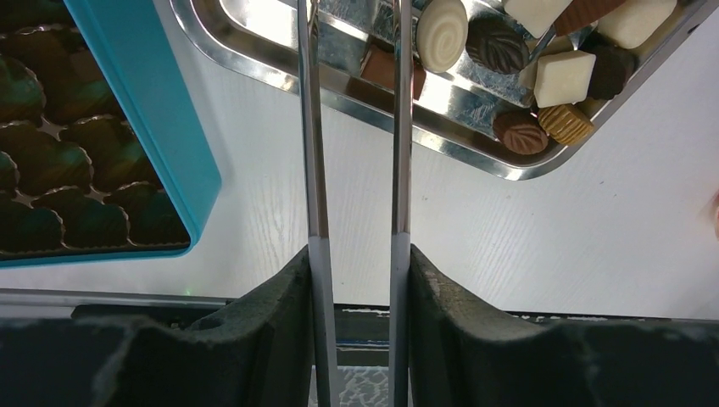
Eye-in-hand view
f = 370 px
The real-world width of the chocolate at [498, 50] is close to 33 mm.
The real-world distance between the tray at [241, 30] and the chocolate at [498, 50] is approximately 139 mm.
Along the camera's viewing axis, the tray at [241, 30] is 198 mm out.
